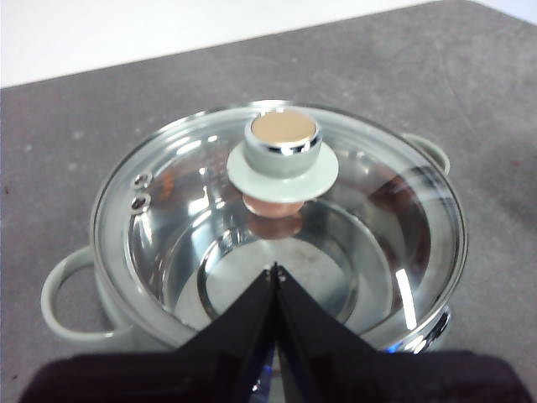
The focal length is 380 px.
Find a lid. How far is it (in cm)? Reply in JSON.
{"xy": [375, 248], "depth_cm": 32.6}
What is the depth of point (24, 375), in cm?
30.9
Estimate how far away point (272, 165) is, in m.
0.219
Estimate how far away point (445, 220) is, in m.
0.255
